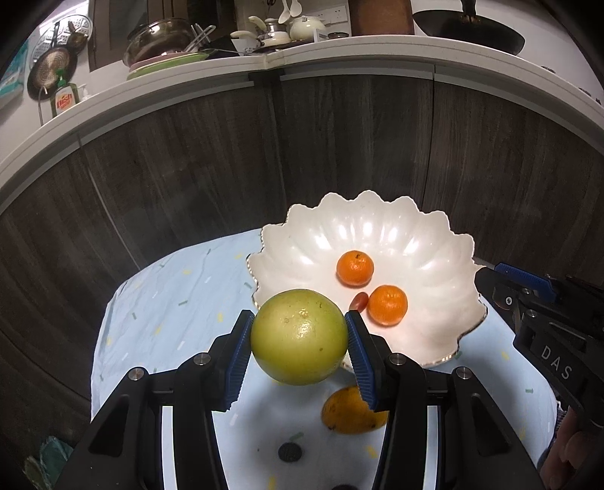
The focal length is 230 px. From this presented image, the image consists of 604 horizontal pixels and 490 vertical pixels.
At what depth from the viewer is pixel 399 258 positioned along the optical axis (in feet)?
1.056

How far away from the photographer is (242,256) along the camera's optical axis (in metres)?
0.369

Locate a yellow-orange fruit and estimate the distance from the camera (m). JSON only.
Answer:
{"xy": [347, 411], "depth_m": 0.159}

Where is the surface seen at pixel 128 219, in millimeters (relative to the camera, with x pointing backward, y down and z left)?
(-353, -71, 329)

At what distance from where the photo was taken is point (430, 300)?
0.837ft

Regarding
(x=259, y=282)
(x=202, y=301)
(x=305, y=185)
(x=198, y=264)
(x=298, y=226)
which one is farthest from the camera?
(x=305, y=185)

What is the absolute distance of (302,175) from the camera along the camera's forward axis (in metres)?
0.577

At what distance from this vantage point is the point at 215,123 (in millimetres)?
413

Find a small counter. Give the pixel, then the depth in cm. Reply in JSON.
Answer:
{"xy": [159, 302], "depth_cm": 30.5}

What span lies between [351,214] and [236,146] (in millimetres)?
319

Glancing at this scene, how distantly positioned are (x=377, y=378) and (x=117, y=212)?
0.468 m

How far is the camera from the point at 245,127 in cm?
47.4

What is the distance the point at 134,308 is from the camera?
11.63 inches

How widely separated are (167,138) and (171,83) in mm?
110

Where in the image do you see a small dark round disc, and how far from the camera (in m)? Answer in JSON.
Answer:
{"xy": [290, 451], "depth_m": 0.151}

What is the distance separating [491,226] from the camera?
315 mm

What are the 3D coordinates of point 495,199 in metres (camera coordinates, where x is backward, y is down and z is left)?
(-0.285, -0.097, -0.336)

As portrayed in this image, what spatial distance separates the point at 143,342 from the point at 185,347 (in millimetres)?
73

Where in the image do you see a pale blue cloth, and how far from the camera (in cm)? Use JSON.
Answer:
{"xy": [177, 287], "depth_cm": 32.8}

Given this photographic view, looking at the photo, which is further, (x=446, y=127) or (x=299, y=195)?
(x=299, y=195)

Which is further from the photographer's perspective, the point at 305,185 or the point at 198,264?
the point at 305,185
